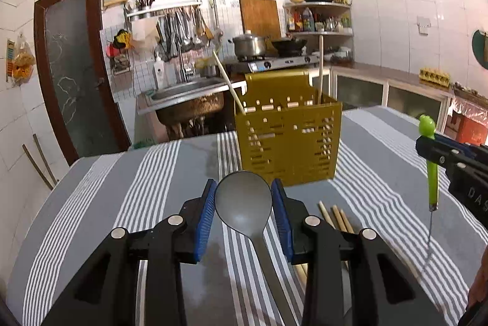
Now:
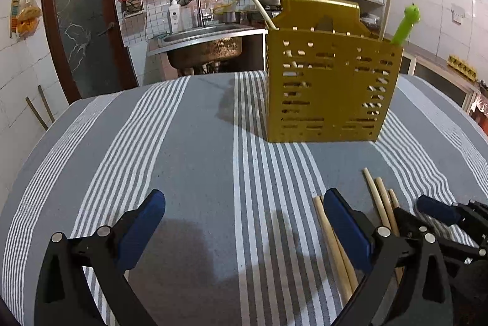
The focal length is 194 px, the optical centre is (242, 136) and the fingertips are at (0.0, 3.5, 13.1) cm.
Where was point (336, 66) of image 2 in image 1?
[286, 132]
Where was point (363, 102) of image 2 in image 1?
[315, 152]
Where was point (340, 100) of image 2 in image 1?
[295, 154]
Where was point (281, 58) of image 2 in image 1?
[247, 134]
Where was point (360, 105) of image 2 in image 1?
[312, 154]
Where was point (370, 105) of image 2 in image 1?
[321, 153]
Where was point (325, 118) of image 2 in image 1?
[286, 169]
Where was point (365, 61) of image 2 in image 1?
[309, 122]
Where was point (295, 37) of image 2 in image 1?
[253, 117]
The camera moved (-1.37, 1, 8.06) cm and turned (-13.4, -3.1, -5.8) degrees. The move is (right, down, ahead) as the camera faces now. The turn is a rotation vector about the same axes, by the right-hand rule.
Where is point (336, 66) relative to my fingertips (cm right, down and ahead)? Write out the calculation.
In image 1: (286, 132)
Lens distortion: too large to triangulate
Depth by eye ~ 16.1 cm
Right of the camera ~ 8.9 cm
Down from the camera ~ -6.7 cm
Offset = (right, down, depth) - fingertips = (8.9, -6.7, 16.1) - (0.0, 3.5, 13.1) = (8.9, -10.2, 3.0) cm
Is that point where the fingertips would close? no
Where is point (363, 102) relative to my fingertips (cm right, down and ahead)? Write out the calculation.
In image 1: (315, 152)
Lens distortion: too large to triangulate
Depth by eye ~ 18.2 cm
Right of the camera ~ 13.4 cm
Down from the camera ~ -3.8 cm
Offset = (right, down, depth) - fingertips = (13.4, -3.8, 18.2) - (0.0, 3.5, 13.1) = (13.4, -7.3, 5.1) cm
Is that point where the fingertips would close? no
